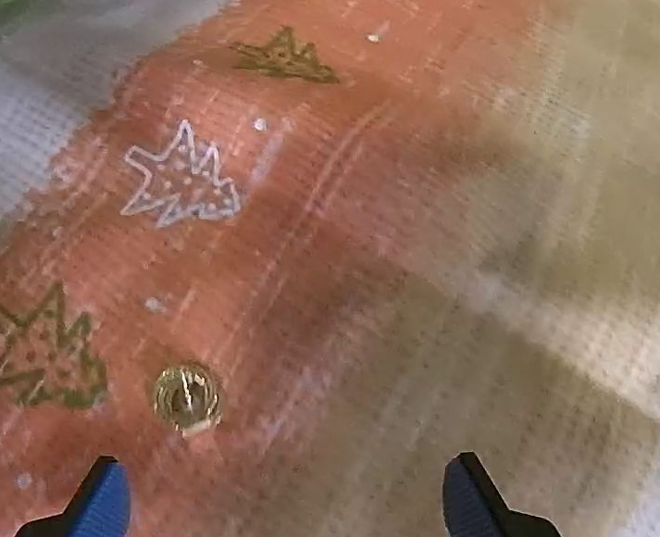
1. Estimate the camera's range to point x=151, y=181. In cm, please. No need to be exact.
About 17 centimeters.
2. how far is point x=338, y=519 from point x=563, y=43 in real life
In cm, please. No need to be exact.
About 21 centimeters.
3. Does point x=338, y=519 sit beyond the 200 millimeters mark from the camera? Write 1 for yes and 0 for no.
0
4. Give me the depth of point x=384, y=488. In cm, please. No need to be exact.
About 14 centimeters.
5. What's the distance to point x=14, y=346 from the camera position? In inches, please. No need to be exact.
About 6 inches.
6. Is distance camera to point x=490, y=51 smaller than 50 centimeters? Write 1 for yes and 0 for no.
1
